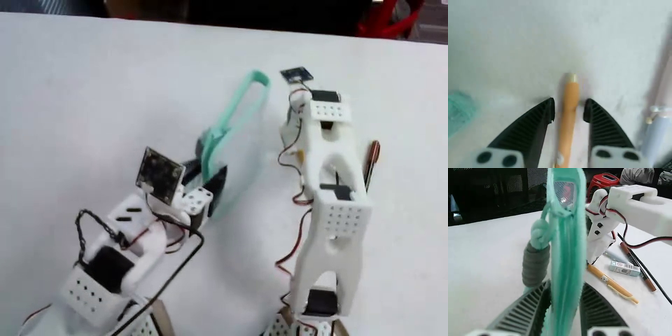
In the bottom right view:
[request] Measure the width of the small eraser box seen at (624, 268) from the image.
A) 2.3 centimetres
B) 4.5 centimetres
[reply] A
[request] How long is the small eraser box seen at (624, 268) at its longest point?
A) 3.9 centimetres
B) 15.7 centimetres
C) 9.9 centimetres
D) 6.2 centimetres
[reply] D
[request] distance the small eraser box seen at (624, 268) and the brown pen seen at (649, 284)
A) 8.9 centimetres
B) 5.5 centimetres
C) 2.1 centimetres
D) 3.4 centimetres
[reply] B
